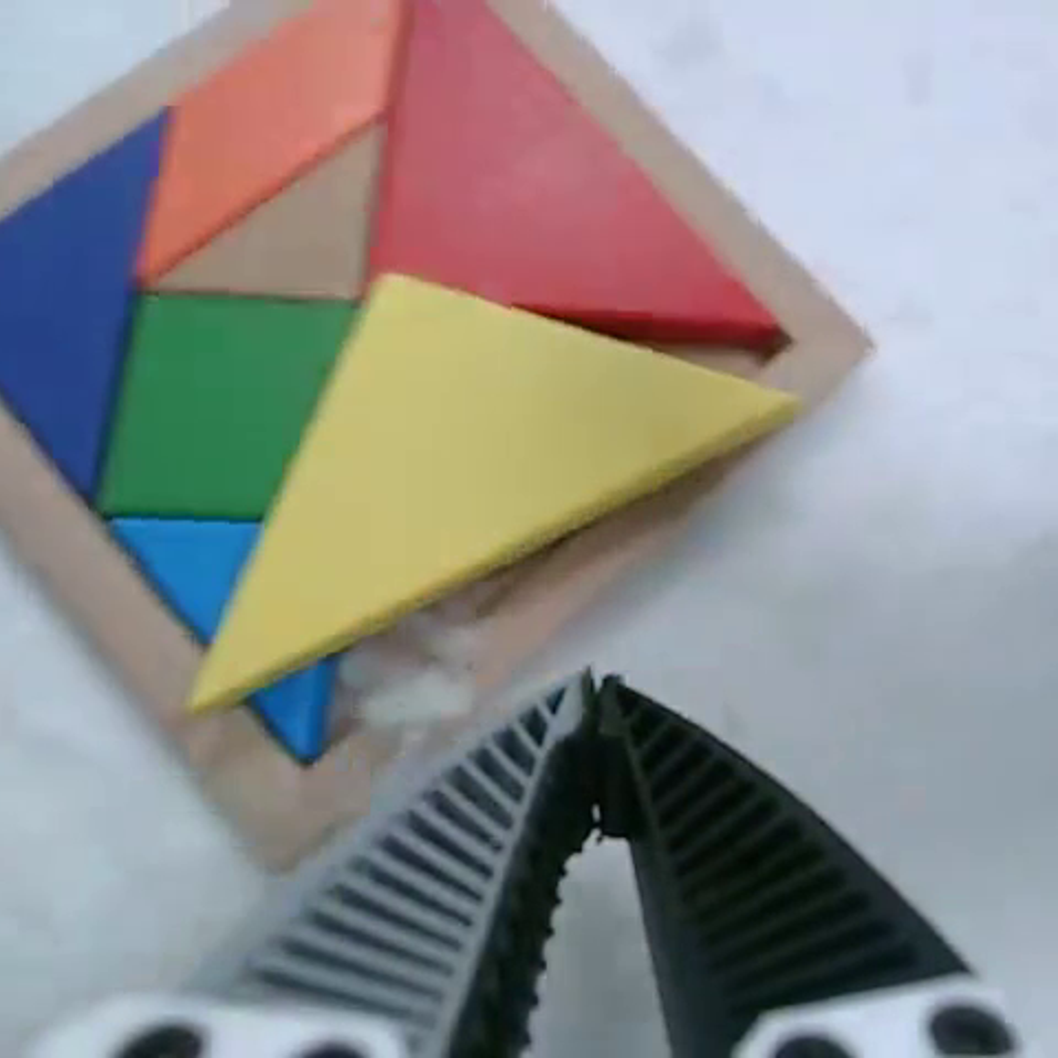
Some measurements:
From this photo, how wide is the green square @ <223, 373>? Report lengths in inches. about 1.2 inches
How far off is the dark blue triangle @ <42, 285> from whoever took this picture? Report lengths in inches. about 6.4 inches
How much distance lies between the dark blue triangle @ <42, 285> and the yellow triangle @ <479, 428>, point to point? Report lengths in inches. about 3.0 inches
